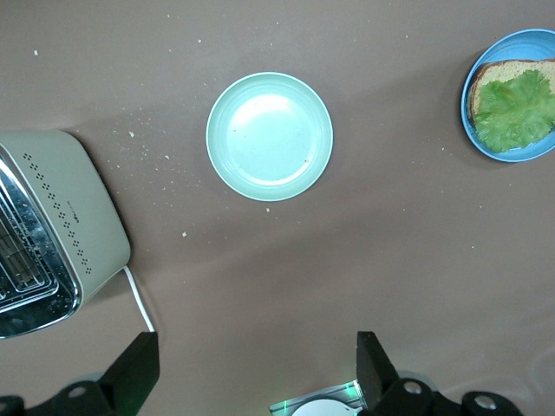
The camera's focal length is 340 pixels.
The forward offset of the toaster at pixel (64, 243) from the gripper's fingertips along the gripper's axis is 24 cm.
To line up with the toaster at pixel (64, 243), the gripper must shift left.
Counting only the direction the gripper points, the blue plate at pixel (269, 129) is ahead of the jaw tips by 39 cm.
